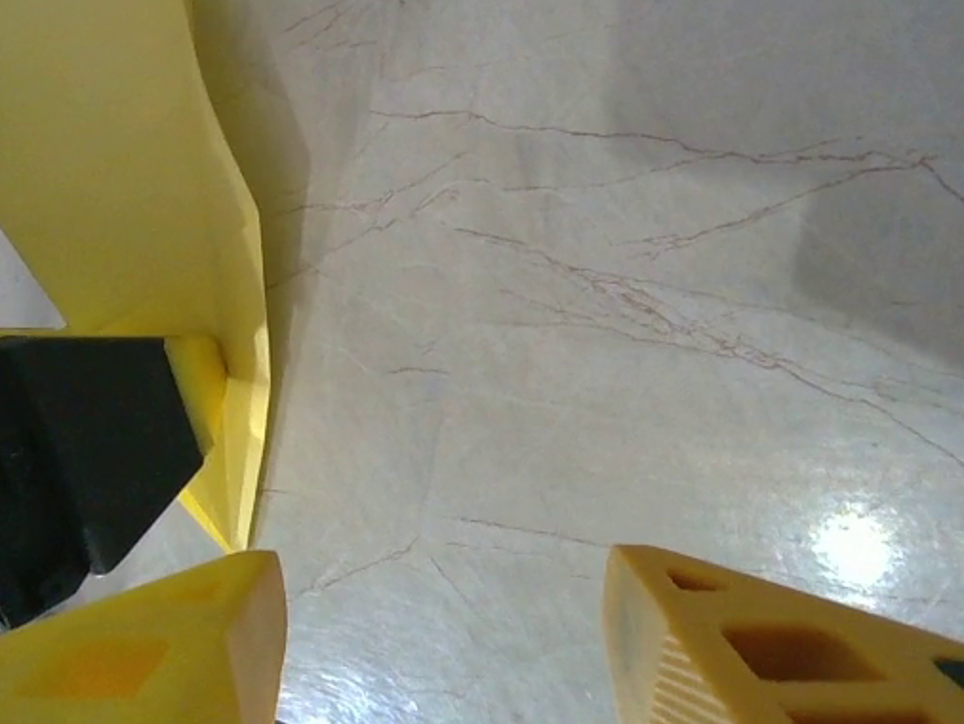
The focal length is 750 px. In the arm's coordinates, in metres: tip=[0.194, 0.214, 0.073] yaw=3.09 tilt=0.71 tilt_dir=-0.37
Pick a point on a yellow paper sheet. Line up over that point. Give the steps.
Yellow paper sheet: at (39, 37)
Spot straight below the gripper: (654, 425)
Gap right in the image ≈ -0.196 m
Gap up in the image ≈ 0.083 m
Image right, in the arm's axes = (cos(yaw), sin(yaw)) = (cos(3.09), sin(3.09)) = (-0.999, 0.052)
Image up, in the arm's axes = (-sin(yaw), cos(yaw)) = (-0.052, -0.999)
Move = gap right × image right + gap up × image up = -0.196 × (-0.999, 0.052) + 0.083 × (-0.052, -0.999) = (0.191, -0.093) m
New position = tip + move = (0.194, 0.214) + (0.191, -0.093) = (0.385, 0.121) m
Distance to move = √(0.191² + (-0.093)²) = 0.212 m
Lined up before moving (within 0.02 m)? 0.212 ≥ 0.02, so no
